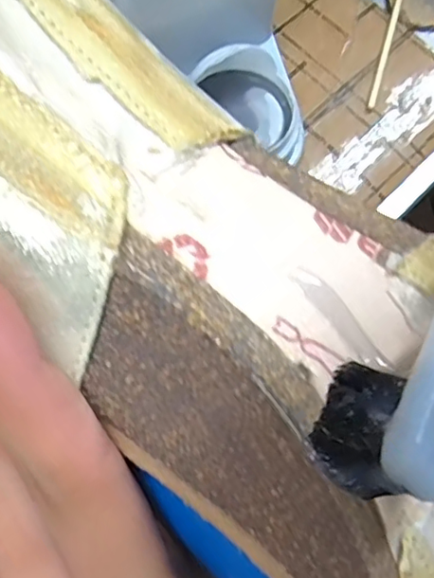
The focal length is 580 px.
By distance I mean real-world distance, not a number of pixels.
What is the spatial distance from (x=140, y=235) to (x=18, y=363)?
0.031 metres

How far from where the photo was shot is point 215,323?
0.339 feet

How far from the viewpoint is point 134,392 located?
0.340 feet

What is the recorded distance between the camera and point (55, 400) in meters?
0.096

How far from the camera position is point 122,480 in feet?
0.342

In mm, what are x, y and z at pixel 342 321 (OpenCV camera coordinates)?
(24, 7, 112)

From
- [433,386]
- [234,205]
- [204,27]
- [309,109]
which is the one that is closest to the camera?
[433,386]

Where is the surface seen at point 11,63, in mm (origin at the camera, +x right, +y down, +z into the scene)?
(-35, -38, 104)

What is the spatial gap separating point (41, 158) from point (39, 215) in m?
0.010

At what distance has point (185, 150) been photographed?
0.382 feet

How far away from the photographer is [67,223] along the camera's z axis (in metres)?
0.099

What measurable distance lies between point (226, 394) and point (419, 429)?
1.27 inches

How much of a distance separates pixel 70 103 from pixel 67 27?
1.7 centimetres

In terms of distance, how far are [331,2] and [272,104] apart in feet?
0.370

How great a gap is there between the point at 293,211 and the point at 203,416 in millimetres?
47

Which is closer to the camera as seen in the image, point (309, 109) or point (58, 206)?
point (58, 206)

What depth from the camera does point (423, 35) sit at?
425mm

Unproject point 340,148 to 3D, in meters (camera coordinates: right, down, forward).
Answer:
(0.078, -0.087, 0.381)

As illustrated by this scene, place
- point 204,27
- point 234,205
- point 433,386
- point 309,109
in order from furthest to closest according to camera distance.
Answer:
1. point 309,109
2. point 204,27
3. point 234,205
4. point 433,386

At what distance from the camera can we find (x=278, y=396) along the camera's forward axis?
0.100m

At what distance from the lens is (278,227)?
119mm

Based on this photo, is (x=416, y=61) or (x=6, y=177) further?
(x=416, y=61)

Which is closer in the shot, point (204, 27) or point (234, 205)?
point (234, 205)
